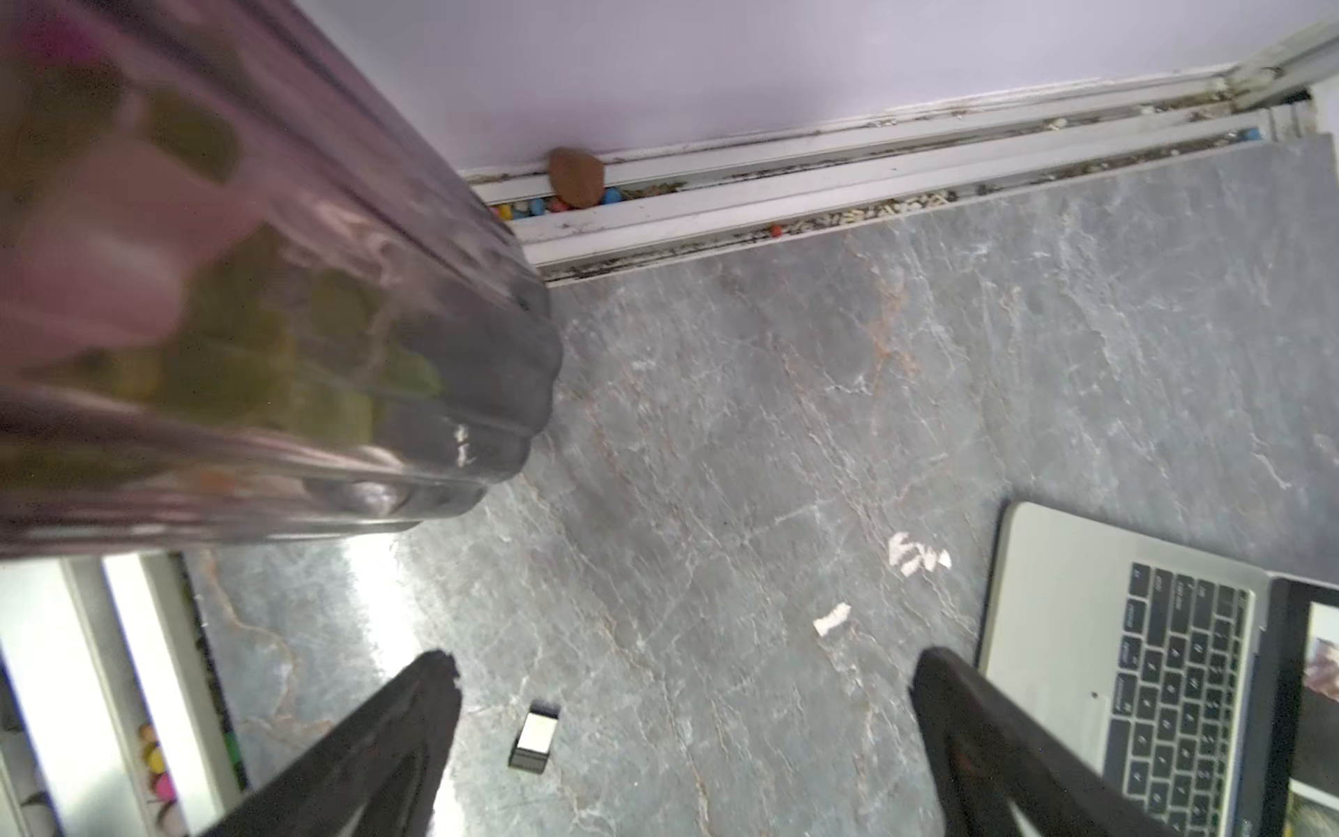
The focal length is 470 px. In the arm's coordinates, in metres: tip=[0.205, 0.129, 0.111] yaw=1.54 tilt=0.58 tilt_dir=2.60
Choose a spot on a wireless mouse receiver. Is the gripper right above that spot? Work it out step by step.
Wireless mouse receiver: pixel (535, 739)
Where the gripper would land: (599, 550)
Gap right in the picture: about -0.025 m
Gap up in the picture: about -0.067 m
Picture right, in the arm's axes = (cos(yaw), sin(yaw)) = (cos(1.54), sin(1.54)) = (0.031, 1.000)
Picture up, in the arm's axes = (-sin(yaw), cos(yaw)) = (-1.000, 0.031)
Move = gap right * picture right + gap up * picture up = -0.025 * (0.031, 1.000) + (-0.067) * (-1.000, 0.031) = (0.066, -0.027) m
Target = tip + move = (0.205, 0.129) + (0.066, -0.027) = (0.271, 0.102) m
Distance to move = sqrt(0.066^2 + (-0.027)^2) = 0.071 m
Lined up (within 0.02 m)? 0.071 >= 0.02, so no
